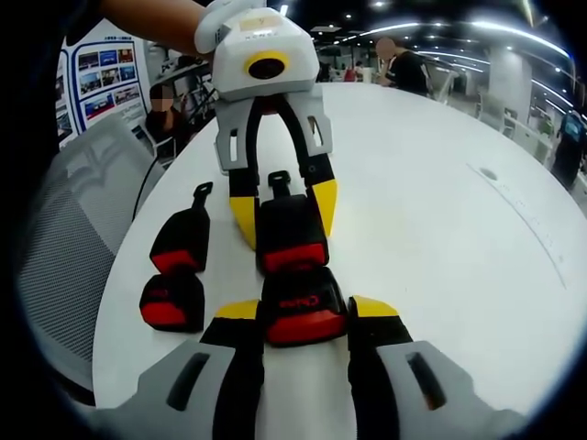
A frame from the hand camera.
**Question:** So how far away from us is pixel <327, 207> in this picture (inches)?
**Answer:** 6.4 inches or so.

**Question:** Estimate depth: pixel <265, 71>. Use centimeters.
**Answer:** It's about 9.4 centimeters away.

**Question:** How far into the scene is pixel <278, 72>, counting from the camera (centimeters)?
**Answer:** 9.7 centimeters.

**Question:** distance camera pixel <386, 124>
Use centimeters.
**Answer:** I'd say 41.6 centimeters.

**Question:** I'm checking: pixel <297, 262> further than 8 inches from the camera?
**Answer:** No.

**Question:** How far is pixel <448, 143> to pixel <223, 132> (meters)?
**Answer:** roughly 0.460 meters

